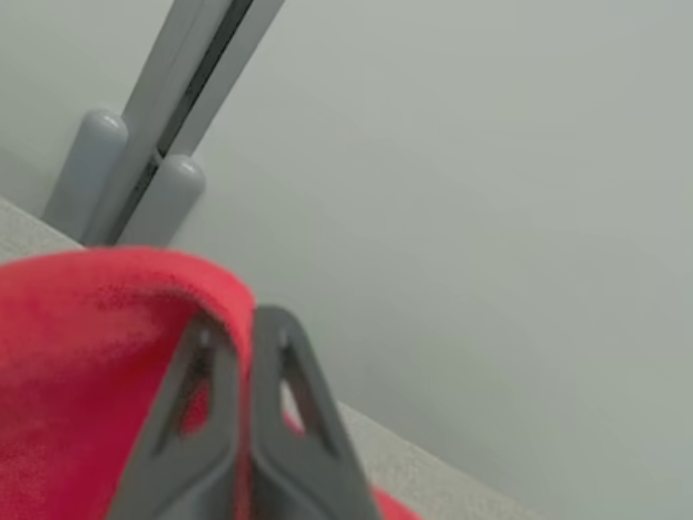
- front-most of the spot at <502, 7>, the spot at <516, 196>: the spot at <502, 7>
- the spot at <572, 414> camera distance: 28.3 in
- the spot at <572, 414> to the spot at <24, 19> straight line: 21.4 in
